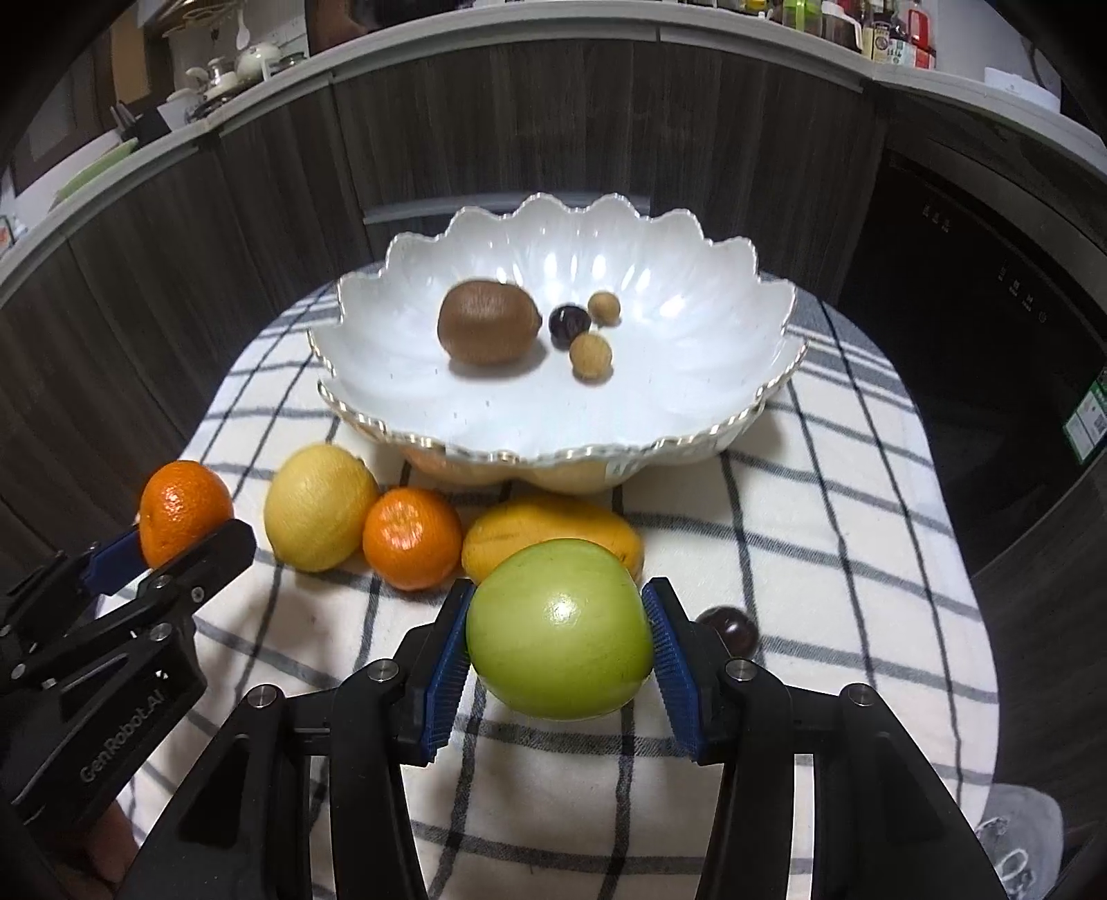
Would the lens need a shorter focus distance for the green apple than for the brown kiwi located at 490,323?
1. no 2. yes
2
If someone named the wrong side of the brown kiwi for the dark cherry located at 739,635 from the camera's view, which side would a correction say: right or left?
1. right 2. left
1
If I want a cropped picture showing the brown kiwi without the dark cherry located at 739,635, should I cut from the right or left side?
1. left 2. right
2
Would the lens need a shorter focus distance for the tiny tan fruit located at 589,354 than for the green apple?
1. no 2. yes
1
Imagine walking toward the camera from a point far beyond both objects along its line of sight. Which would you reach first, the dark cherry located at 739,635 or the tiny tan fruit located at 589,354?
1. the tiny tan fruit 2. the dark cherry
1
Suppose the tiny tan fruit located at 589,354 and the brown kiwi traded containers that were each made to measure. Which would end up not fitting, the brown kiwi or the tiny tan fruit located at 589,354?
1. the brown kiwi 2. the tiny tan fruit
1
